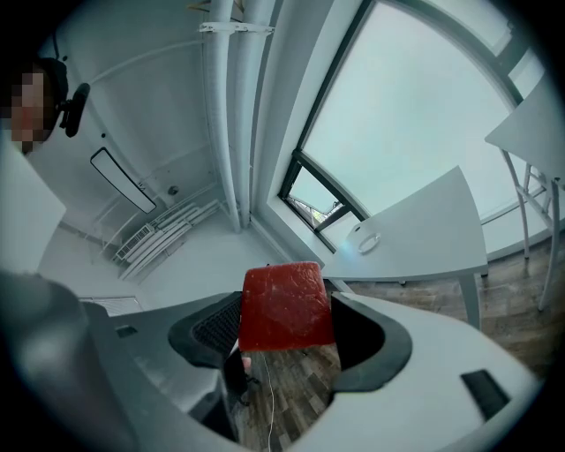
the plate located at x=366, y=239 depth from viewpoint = 682 mm.
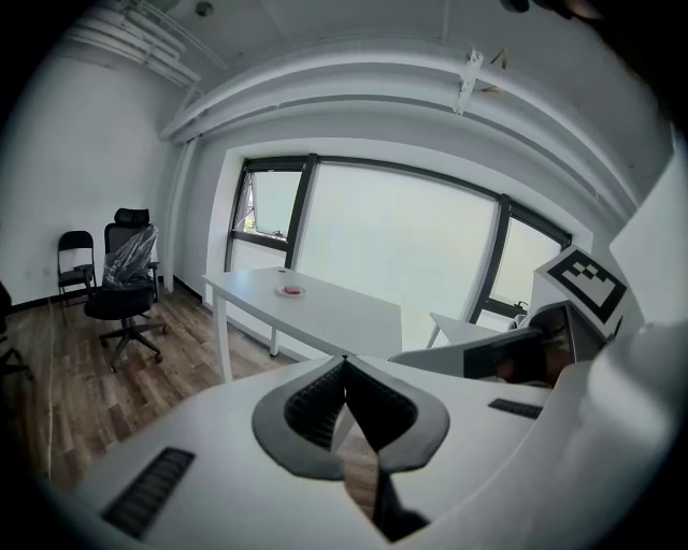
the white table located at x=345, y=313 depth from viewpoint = 668 mm.
